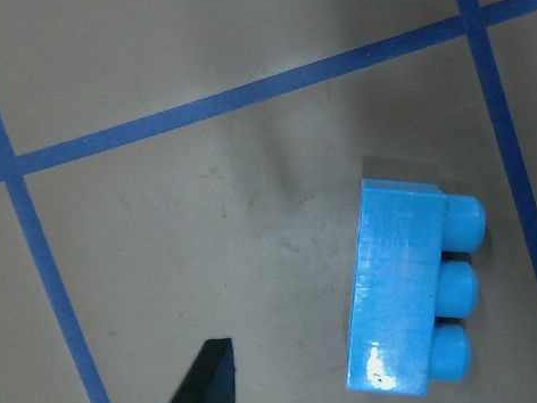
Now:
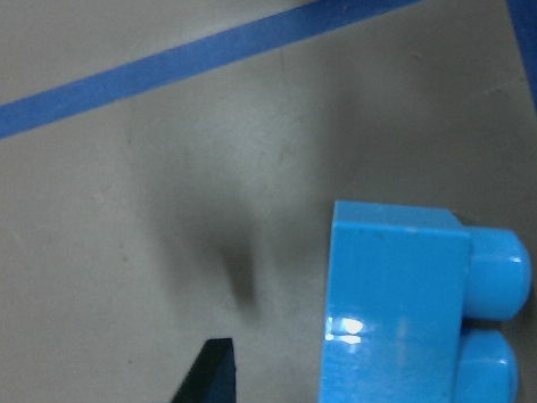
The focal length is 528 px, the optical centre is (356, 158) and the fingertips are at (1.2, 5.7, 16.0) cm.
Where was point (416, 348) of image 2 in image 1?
[414, 266]
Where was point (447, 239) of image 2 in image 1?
[432, 199]
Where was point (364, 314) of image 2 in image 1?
[382, 246]
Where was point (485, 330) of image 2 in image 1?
[457, 261]
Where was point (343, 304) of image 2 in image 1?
[368, 239]
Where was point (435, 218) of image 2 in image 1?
[426, 188]
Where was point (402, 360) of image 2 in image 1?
[405, 274]
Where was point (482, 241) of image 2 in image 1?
[455, 202]
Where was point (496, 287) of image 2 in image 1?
[464, 230]
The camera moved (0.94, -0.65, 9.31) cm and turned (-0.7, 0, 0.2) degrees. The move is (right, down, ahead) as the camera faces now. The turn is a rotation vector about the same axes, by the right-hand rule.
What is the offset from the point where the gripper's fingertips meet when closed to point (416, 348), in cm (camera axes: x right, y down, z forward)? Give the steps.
Same point in image 1: (414, 266)
Lens distortion: small
With the camera's turn undone = (414, 266) rotated by (0.7, 0, -0.2) degrees = (414, 259)
Parallax in y = 259 − 348 = -89 px
Pixels from centre = 259 − 158 = 101 px
Depth = (focal length × move down − pixels from centre × move ahead) / parallax = (528 × (-0.65) − 101 × 9.31) / (-89) = (-343.2 − 940.31) / (-89) = -1283.51 / (-89) = 14.4 cm
Right of the camera = (x − centre x) × depth / focal length = (416 − 356) × 14.4 / 528 = 1.6 cm
Down from the camera = (y − centre y) × depth / focal length = (348 − 158) × 14.4 / 528 = 5.2 cm
Offset = (right, down, depth) − fingertips = (1.6, 5.2, 14.4) − (1.2, 5.7, 16.0) = (0.4, -0.5, -1.6) cm
Between the fingers? yes
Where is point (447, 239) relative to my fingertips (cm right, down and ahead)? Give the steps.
Same point in image 1: (432, 199)
Lens distortion: small
With the camera's turn undone = (432, 199) rotated by (0.7, 0, -0.2) degrees = (432, 192)
Parallax in y = 192 − 239 = -47 px
Pixels from centre = 192 − 158 = 34 px
Depth = (focal length × move down − pixels from centre × move ahead) / parallax = (528 × (-0.65) − 34 × 9.31) / (-47) = (-343.2 − 316.54) / (-47) = -659.74 / (-47) = 14.0 cm
Right of the camera = (x − centre x) × depth / focal length = (447 − 356) × 14.0 / 528 = 2.4 cm
Down from the camera = (y − centre y) × depth / focal length = (239 − 158) × 14.0 / 528 = 2.1 cm
Offset = (right, down, depth) − fingertips = (2.4, 2.1, 14.0) − (1.2, 5.7, 16.0) = (1.2, -3.6, -2.0) cm
Between the fingers? no
